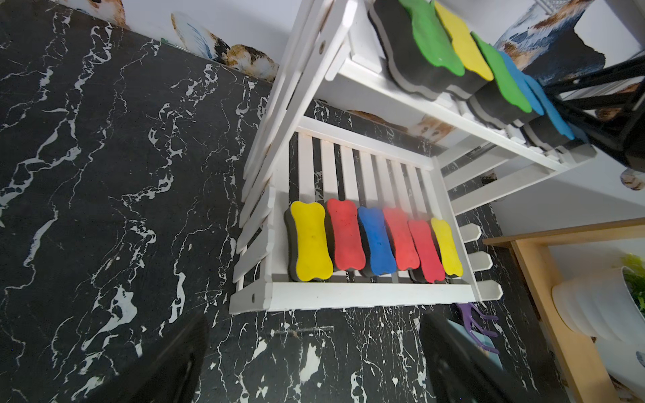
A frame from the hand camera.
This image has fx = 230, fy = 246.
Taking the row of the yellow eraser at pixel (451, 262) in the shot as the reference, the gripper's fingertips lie below it.
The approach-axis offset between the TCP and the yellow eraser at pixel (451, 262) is 0.157 meters.
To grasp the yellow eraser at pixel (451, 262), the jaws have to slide right.
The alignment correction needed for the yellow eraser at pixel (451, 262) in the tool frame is 0.172 meters to the right and 0.110 meters down.
